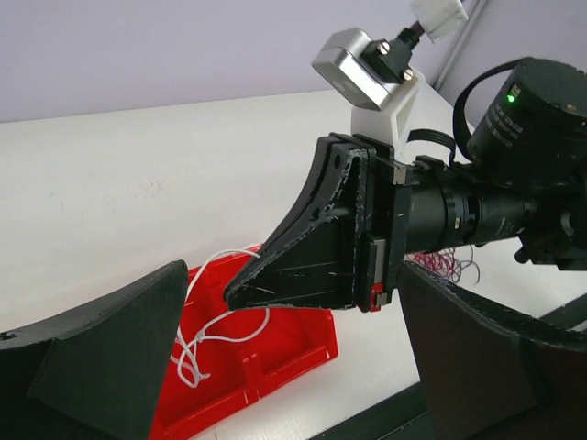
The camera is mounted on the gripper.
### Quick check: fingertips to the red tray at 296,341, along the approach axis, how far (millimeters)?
Around 118mm.

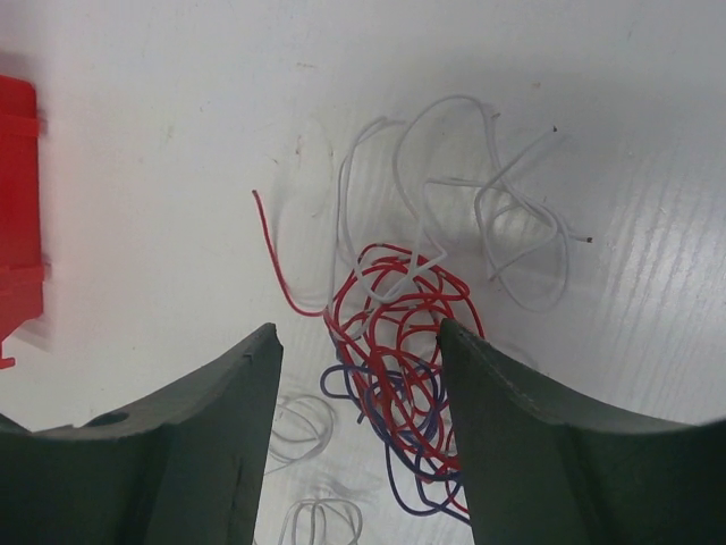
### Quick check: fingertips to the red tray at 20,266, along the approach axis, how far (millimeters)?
Around 98mm.

